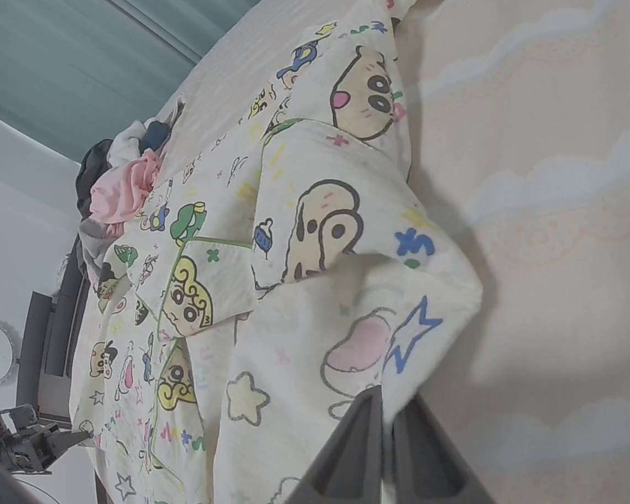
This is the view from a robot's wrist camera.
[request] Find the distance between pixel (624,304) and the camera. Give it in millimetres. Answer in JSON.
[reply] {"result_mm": 45}
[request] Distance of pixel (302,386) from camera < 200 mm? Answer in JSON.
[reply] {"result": true}
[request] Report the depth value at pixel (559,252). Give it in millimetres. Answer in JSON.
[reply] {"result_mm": 61}
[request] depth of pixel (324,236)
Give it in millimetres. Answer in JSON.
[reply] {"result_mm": 95}
